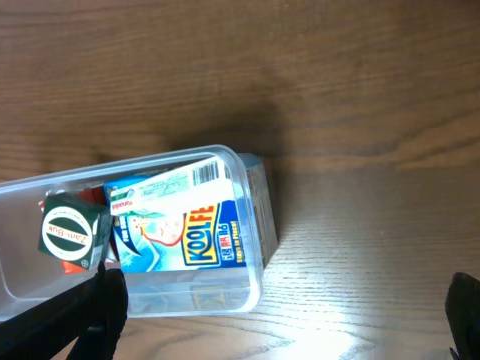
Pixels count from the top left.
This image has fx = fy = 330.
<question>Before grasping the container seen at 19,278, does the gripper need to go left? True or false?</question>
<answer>true</answer>
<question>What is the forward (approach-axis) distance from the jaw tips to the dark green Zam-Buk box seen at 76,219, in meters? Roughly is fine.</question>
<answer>0.20 meters</answer>
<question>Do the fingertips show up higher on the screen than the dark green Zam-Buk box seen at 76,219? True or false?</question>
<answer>false</answer>
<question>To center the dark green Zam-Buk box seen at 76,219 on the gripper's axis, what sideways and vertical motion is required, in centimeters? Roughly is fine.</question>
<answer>left by 21 centimeters, down by 10 centimeters</answer>
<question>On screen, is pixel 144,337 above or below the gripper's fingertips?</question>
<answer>below</answer>
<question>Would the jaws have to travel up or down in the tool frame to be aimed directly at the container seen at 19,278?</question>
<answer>down</answer>
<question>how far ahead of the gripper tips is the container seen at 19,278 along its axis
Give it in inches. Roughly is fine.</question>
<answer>8 inches</answer>
